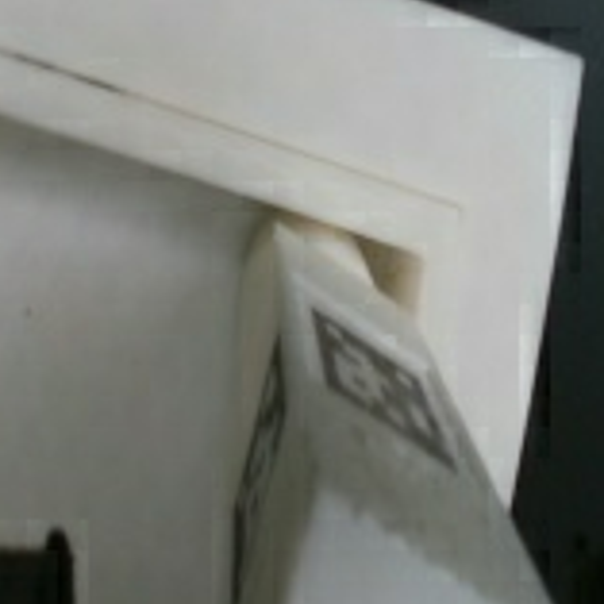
estimated 3D distance, the surface at (182, 40) to the surface at (244, 63): 1.2 cm.
depth at the surface at (309, 213): 12.0 cm.
the surface at (371, 352) depth value: 9.5 cm.
distance from camera to the surface at (140, 513): 15.7 cm.
depth to the surface at (244, 63): 11.3 cm.
